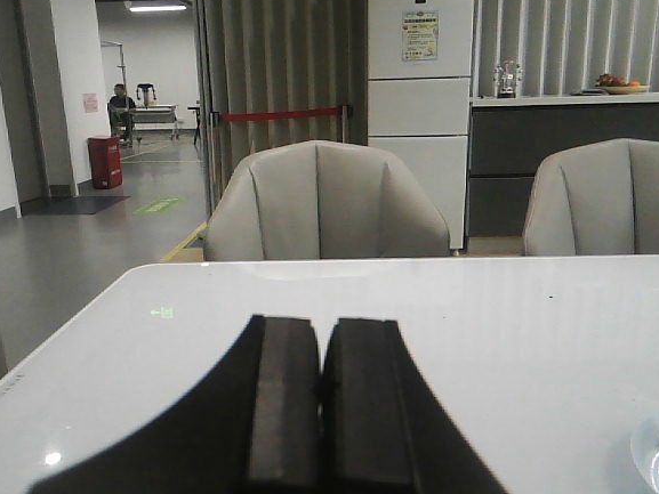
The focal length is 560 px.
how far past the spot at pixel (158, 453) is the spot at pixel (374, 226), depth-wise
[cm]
Something like 110.8 centimetres.

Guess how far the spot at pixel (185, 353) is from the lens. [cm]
Somewhere near 62.0 centimetres.

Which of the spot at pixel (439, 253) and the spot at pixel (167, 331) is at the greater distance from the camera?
The spot at pixel (439, 253) is deeper.

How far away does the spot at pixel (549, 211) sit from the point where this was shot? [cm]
About 104.8 centimetres.

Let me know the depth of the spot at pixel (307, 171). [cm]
The depth is 121.2 centimetres.

